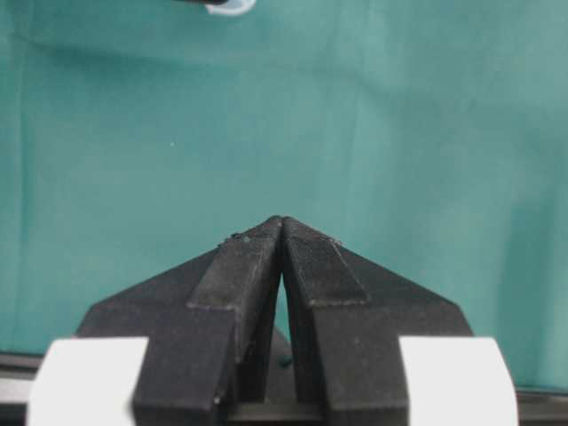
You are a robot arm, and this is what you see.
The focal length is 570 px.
If I'm looking through this camera, how far away is the spot at x=235, y=13? Use a full sentence.
As far as I can tell, the spot at x=235, y=13 is 41.4 cm from the camera.
Please give distance of the spot at x=430, y=130 from the spot at x=512, y=177. Use a full sentence.
Measured point to point, the spot at x=430, y=130 and the spot at x=512, y=177 are 7.9 cm apart.
what is distance of the spot at x=350, y=152 to the camera
Use a full sentence.
The distance between the camera and the spot at x=350, y=152 comes out to 43.7 cm.
